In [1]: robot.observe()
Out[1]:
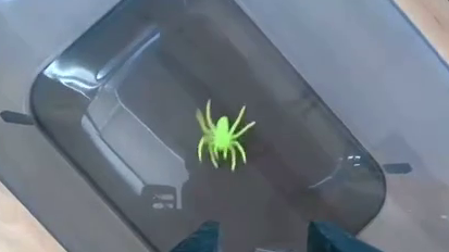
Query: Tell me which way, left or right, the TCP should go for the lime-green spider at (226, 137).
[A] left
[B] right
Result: [A]
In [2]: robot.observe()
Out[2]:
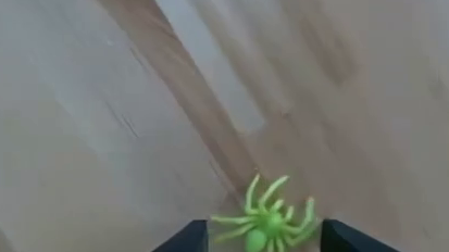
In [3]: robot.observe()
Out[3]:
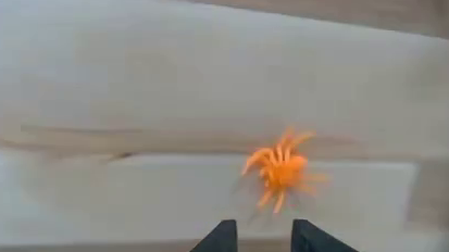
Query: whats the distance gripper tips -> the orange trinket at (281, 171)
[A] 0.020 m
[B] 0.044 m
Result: [B]
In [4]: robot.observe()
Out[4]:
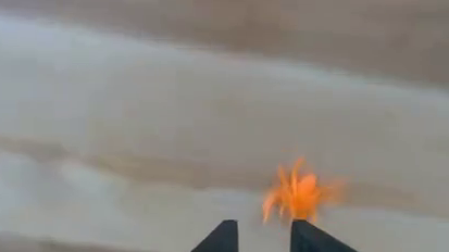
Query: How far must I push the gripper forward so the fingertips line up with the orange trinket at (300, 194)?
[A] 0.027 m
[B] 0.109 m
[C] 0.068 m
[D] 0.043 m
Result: [D]
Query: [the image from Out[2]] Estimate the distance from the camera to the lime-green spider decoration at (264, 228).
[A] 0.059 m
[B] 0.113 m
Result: [B]
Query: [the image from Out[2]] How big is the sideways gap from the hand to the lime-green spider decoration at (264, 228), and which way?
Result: left by 0.001 m
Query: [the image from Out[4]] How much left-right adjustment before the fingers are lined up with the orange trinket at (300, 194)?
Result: right by 0.018 m
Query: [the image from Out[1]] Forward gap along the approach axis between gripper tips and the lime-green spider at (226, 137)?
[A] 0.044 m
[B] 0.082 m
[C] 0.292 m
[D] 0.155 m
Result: [B]
